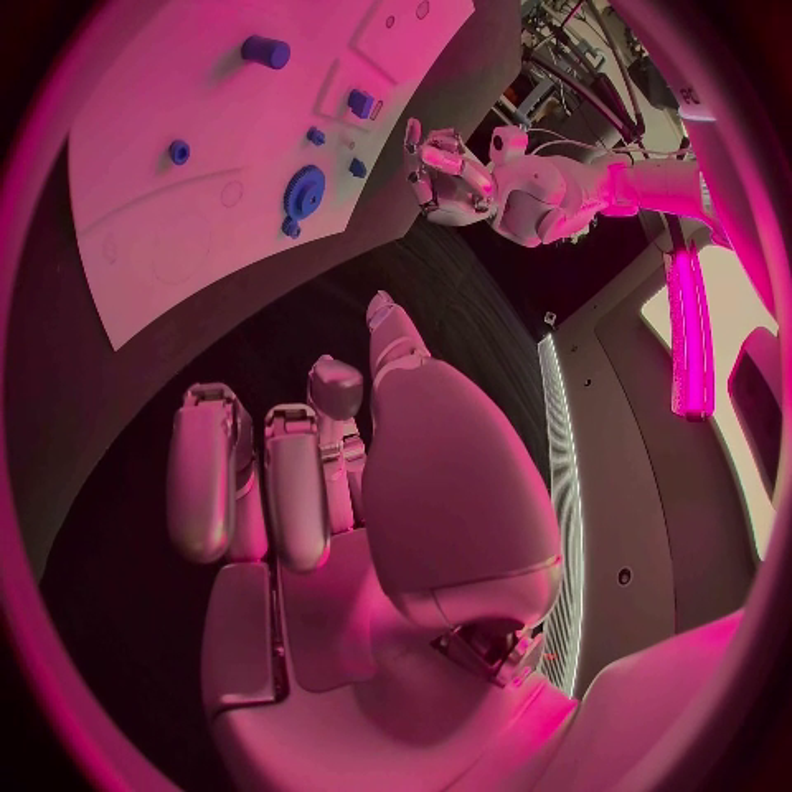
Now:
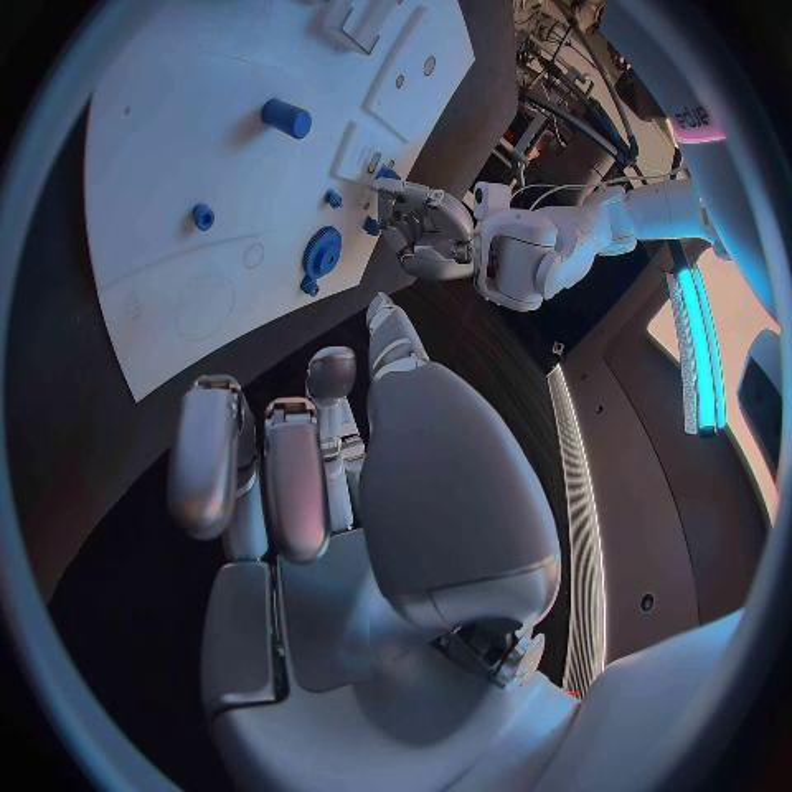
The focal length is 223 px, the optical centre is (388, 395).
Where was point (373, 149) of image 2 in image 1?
[360, 88]
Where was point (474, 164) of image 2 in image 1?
[471, 117]
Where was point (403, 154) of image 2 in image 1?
[393, 96]
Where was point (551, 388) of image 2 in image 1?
[541, 357]
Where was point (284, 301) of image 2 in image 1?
[264, 242]
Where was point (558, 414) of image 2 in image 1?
[546, 384]
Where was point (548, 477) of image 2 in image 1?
[534, 447]
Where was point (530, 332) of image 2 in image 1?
[523, 299]
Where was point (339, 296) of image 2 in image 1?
[323, 241]
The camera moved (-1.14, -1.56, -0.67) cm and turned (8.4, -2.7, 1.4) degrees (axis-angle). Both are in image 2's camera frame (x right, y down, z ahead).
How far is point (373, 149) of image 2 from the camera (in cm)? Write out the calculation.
In image 1: (360, 88)
Lens distortion: too large to triangulate
Depth ≈ 19.3 cm
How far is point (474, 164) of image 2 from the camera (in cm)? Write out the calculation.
In image 1: (471, 117)
Lens distortion: too large to triangulate
Depth ≈ 45.1 cm
